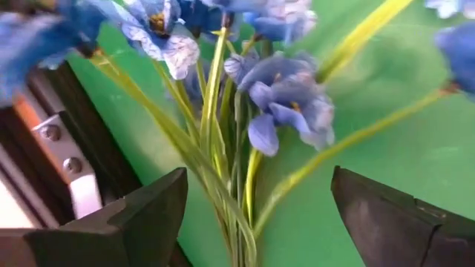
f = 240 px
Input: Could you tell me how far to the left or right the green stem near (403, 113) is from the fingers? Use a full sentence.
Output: The left/right gap between the gripper fingers and the green stem near (403, 113) measures 7.0 cm right.
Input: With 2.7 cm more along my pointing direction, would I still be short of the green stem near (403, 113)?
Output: No.
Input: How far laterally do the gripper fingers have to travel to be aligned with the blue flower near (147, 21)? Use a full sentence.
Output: The lateral move that lines the hand up with the blue flower near (147, 21) is 4.4 cm left.
